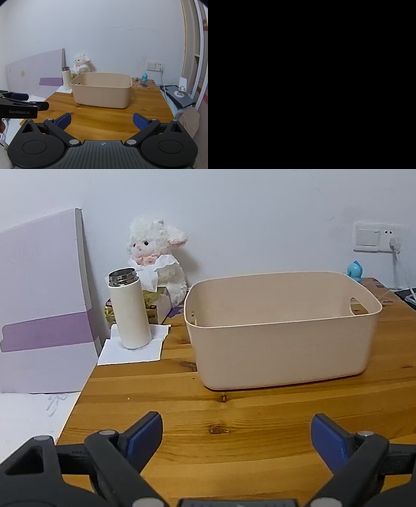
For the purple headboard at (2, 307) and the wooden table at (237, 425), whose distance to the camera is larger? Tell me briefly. My answer is the purple headboard.
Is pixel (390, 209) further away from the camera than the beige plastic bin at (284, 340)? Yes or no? yes
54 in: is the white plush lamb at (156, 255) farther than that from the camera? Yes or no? no
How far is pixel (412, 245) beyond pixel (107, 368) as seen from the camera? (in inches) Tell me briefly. by 9.2 in
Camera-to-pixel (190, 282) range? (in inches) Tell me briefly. It's 34.6 in away.
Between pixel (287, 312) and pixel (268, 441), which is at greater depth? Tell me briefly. Pixel (287, 312), it's more distant.
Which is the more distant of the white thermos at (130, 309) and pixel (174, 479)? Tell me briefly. The farther one is the white thermos at (130, 309).
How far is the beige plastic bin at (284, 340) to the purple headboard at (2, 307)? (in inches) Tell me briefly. Somewhere around 34.7 in.
